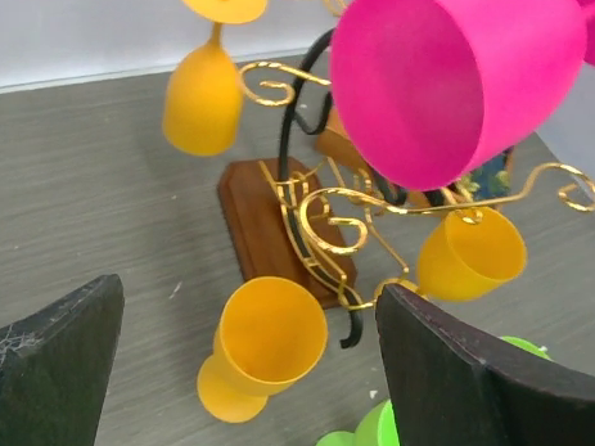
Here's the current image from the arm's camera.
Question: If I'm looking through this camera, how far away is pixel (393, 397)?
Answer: Maybe 5 in.

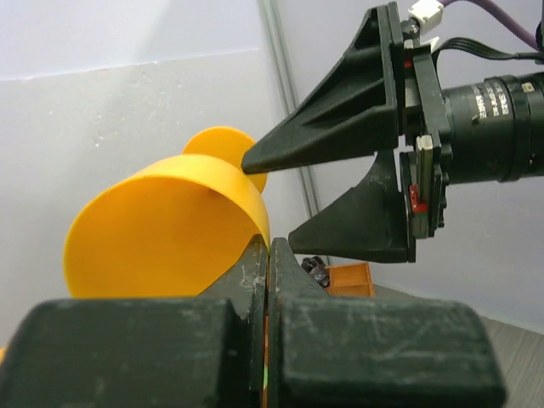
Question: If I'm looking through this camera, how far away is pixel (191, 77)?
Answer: Maybe 27 in.

